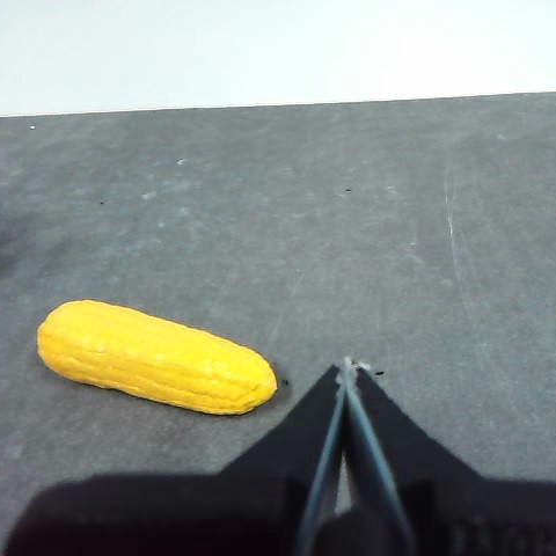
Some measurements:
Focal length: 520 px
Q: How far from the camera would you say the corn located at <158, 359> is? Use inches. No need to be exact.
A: 10
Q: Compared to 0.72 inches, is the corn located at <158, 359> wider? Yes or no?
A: yes
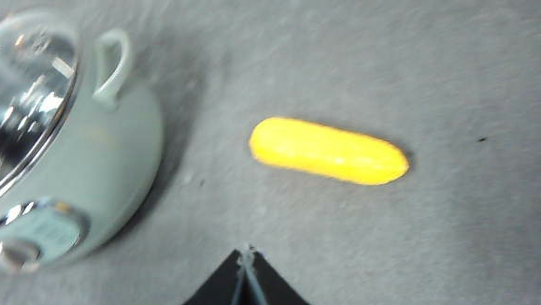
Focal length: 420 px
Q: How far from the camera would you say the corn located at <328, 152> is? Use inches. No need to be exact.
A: 13
